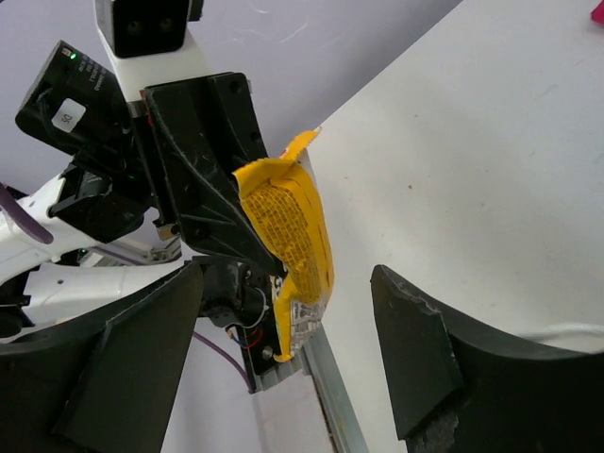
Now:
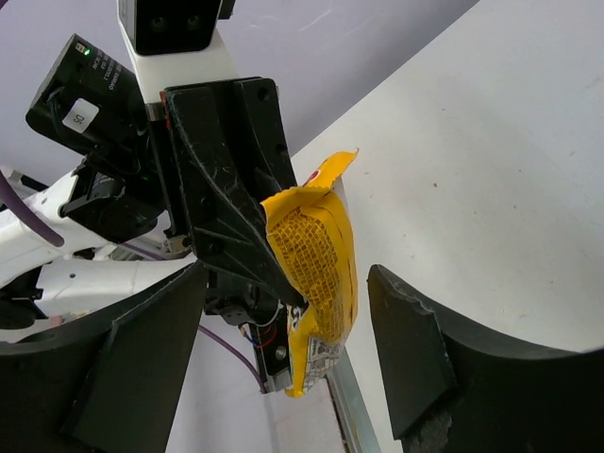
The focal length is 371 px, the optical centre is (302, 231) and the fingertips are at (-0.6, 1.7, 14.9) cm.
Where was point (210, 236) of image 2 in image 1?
[196, 221]
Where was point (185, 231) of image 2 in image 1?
[173, 219]
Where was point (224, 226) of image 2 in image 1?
[208, 211]
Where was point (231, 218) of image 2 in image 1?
[214, 202]
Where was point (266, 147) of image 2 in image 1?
[242, 135]
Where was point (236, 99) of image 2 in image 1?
[211, 93]
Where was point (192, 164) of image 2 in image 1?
[174, 155]
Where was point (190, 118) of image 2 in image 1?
[169, 112]
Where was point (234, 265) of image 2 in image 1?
[220, 247]
